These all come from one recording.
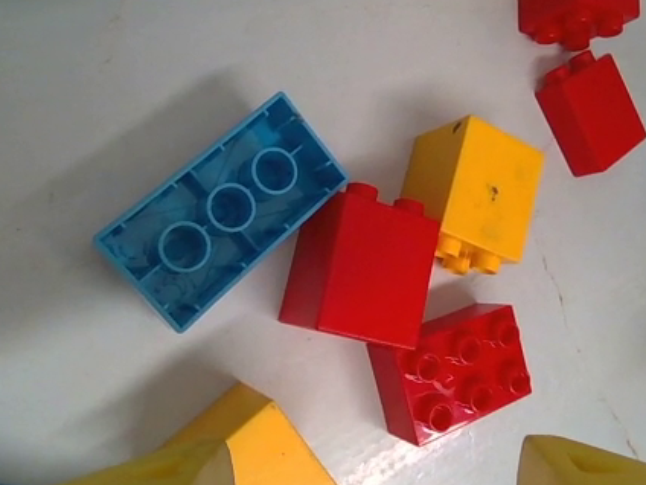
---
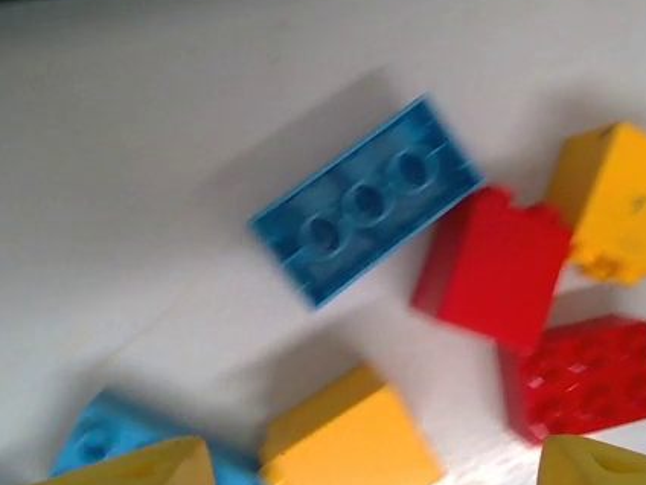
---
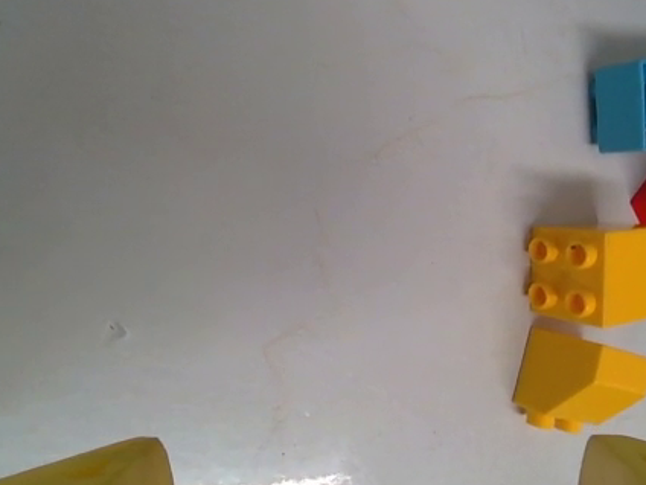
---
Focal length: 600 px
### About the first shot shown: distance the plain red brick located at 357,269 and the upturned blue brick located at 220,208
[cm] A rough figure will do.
~4 centimeters

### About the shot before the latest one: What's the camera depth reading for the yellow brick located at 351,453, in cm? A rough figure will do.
~16 centimeters

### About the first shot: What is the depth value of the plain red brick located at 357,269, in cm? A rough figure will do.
~16 centimeters

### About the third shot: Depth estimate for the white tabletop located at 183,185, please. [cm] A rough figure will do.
~15 centimeters

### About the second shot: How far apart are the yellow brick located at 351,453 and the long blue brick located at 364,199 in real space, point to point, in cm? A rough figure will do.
~7 centimeters

